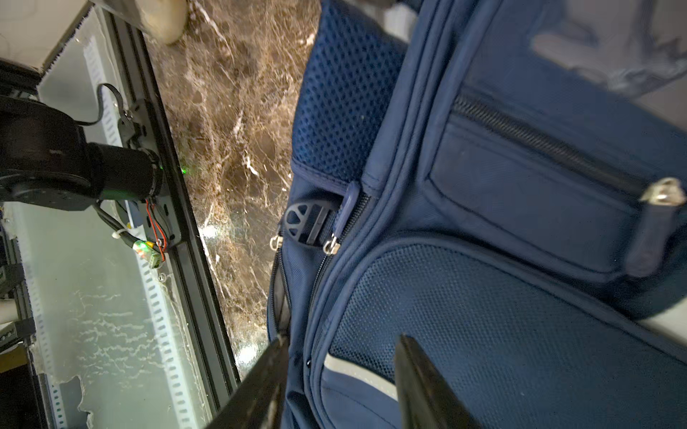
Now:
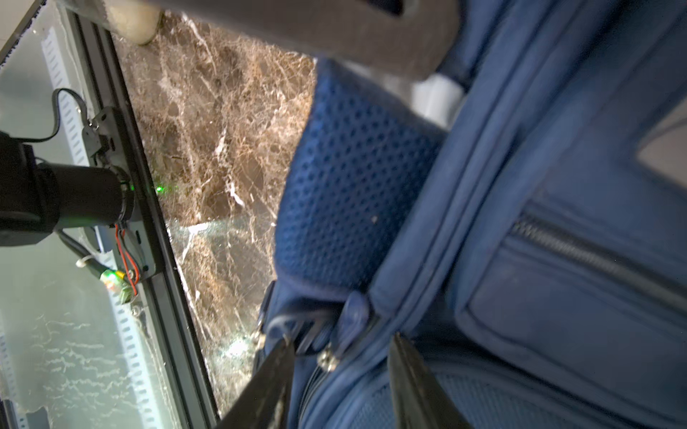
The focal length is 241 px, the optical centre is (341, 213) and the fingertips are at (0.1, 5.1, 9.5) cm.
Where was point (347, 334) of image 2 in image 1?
[346, 212]
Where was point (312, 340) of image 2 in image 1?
[320, 229]
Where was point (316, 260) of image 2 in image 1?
[321, 151]
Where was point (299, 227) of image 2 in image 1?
[309, 119]
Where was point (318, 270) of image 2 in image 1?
[323, 160]
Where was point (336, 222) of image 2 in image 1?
[336, 117]
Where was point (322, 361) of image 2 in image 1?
[327, 248]
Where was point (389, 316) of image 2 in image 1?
[376, 197]
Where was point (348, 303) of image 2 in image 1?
[347, 191]
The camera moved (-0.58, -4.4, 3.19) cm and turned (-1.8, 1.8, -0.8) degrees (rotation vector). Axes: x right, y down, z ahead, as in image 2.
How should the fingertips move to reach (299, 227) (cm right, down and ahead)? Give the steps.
In image 1: (309, 119)
Lens distortion: small, but non-square pixels can throw off triangulation
Depth ≈ 7.9 cm
Right of the camera = (x - centre x) · depth / focal length = (299 - 341) · 7.9 / 241 = -1.4 cm
Down from the camera = (y - centre y) · depth / focal length = (227 - 213) · 7.9 / 241 = 0.5 cm
From the fingertips = (right, down, depth) - fingertips = (-1.4, 0.5, 7.9) - (0.1, 5.1, 9.5) = (-1.5, -4.6, -1.6) cm
Between the fingers? no
